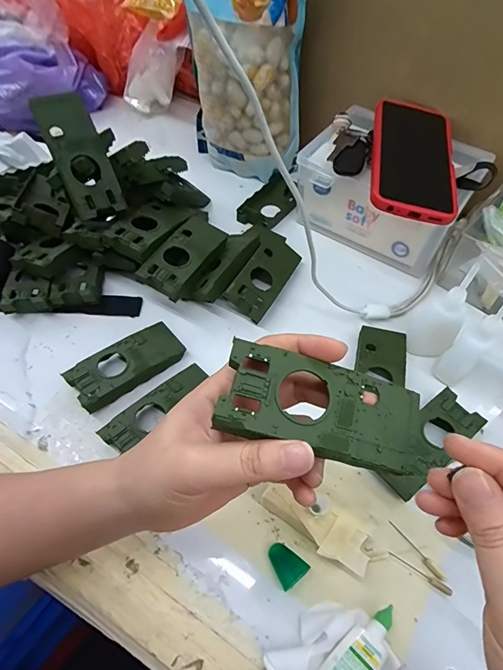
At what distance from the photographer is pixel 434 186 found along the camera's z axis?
46.6 cm

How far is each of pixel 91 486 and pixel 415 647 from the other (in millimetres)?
245

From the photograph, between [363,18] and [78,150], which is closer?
[78,150]

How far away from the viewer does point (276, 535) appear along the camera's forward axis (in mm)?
287

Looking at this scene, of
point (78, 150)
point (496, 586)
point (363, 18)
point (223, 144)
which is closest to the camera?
point (496, 586)

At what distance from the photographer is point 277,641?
24.6 cm

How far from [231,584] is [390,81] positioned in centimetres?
53.3

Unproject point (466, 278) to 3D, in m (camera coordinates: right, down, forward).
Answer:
(0.177, -0.045, 0.314)

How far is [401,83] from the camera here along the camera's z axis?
1.489ft

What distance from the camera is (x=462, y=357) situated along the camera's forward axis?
33.7 centimetres

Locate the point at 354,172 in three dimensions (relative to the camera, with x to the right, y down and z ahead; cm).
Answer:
(10.4, -16.0, 40.4)

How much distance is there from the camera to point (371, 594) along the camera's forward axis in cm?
26.0

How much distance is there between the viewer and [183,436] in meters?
0.194

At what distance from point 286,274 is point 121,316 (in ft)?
0.599

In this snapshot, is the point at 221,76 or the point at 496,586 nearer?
the point at 496,586

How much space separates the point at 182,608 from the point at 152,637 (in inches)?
0.98

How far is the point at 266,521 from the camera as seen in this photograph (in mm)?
294

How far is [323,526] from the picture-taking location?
26.1 centimetres

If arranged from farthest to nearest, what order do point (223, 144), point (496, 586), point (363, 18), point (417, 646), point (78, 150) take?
point (223, 144)
point (363, 18)
point (78, 150)
point (417, 646)
point (496, 586)

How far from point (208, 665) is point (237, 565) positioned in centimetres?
6.4

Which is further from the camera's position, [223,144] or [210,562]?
[223,144]

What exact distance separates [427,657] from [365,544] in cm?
8.0

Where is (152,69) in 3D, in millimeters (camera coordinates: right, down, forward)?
(-143, -385, 625)
